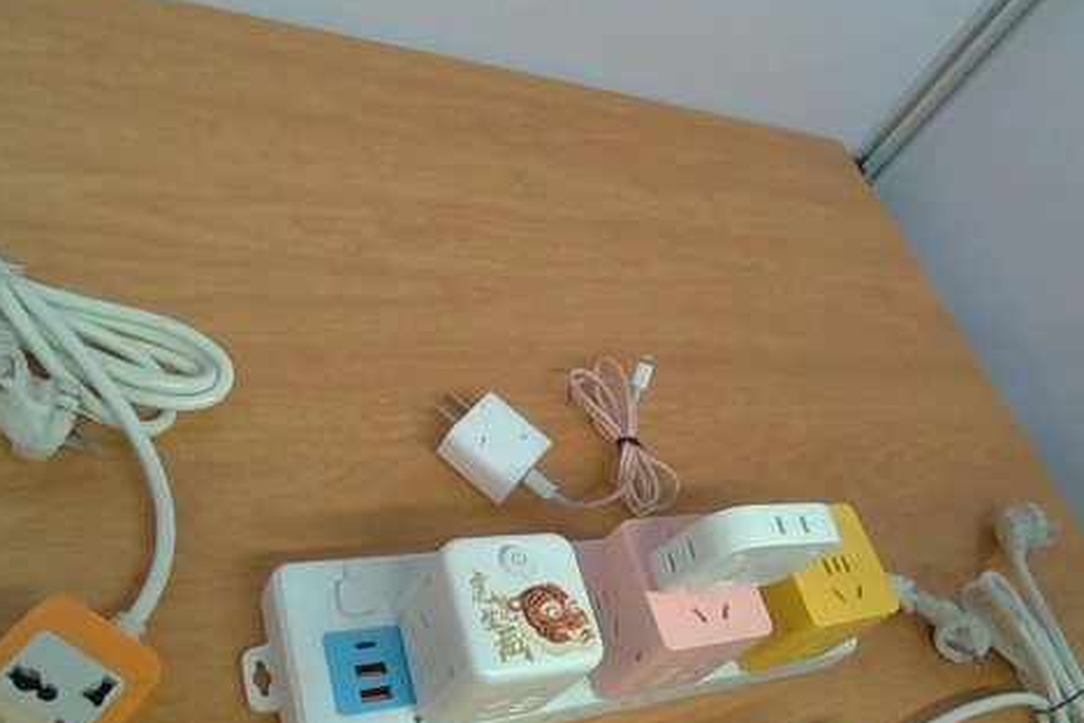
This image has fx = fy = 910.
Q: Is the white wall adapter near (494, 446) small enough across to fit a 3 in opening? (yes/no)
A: yes
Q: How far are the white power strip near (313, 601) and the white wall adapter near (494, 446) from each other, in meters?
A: ~0.127 m
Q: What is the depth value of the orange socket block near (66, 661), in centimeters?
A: ~30.6 cm
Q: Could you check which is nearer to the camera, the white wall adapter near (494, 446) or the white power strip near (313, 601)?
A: the white power strip
